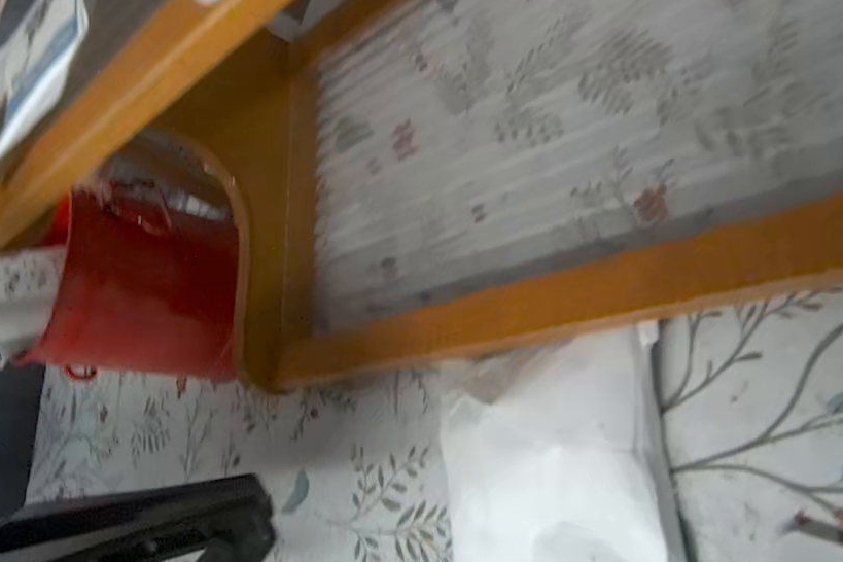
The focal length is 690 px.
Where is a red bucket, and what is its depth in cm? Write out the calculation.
Location: (144, 311)
Endpoints: (128, 369), (134, 199)
Size in pixels = sqrt((134 - 128)^2 + (369 - 199)^2) = 170 px
Actual size ≈ 8.5 cm
Distance from the camera = focal length * actual size / size in pixels = 690 * 8.5 / 170 = 34.5 cm
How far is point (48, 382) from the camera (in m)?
0.66
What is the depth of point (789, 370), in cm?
20.0
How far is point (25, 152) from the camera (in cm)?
22.9
